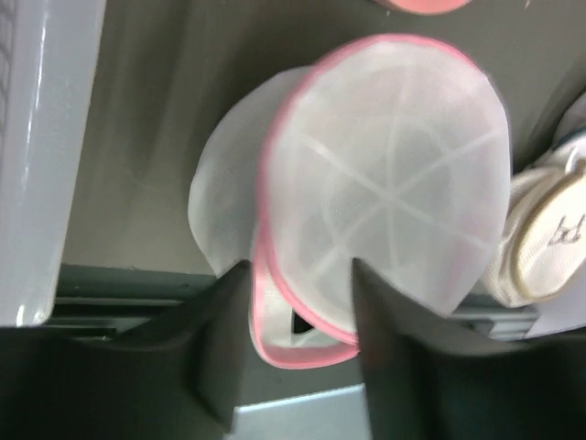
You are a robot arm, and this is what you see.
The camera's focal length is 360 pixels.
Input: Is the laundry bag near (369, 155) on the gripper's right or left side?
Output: right
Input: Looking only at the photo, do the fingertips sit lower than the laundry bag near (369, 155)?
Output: yes
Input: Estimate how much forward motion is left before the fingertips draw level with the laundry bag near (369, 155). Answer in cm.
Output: 6.8
